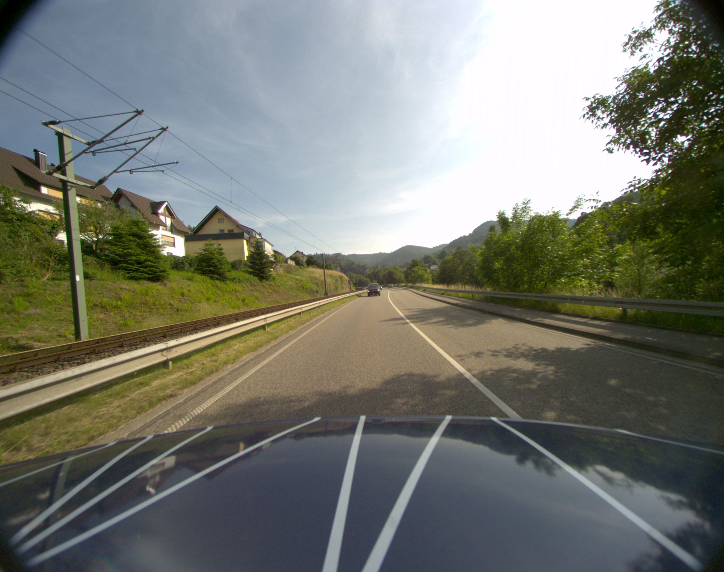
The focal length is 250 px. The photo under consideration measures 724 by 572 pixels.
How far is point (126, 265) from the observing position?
54.0ft

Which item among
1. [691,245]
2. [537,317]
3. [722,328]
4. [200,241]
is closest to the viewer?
[722,328]

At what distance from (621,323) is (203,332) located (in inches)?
542

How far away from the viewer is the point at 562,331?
25.8 ft

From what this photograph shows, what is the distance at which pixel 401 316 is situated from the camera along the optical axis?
1369 cm

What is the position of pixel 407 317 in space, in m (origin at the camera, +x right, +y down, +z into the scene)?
(2.29, 1.47, 13.06)

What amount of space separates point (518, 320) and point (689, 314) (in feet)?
15.1

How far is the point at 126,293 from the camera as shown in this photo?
1511 cm

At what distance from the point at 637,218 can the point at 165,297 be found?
77.8ft

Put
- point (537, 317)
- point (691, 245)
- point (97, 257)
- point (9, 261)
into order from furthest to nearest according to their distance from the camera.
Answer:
1. point (97, 257)
2. point (9, 261)
3. point (537, 317)
4. point (691, 245)

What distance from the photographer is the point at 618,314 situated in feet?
26.7

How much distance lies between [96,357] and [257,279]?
2755 cm

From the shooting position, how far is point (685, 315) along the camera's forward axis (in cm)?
605

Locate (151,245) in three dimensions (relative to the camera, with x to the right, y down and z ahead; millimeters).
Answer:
(-15007, -3067, 18030)

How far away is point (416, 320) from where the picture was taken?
1204 cm

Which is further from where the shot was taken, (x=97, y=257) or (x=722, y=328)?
(x=97, y=257)

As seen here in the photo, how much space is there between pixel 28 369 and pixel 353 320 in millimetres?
9886

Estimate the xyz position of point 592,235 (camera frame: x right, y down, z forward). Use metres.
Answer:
(12.37, -2.89, 13.76)

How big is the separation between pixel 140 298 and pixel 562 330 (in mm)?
21233

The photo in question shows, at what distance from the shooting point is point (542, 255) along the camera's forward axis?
1333 cm

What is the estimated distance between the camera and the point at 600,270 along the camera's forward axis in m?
12.7

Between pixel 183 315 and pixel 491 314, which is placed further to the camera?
pixel 183 315

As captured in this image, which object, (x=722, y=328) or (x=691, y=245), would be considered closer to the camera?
(x=722, y=328)
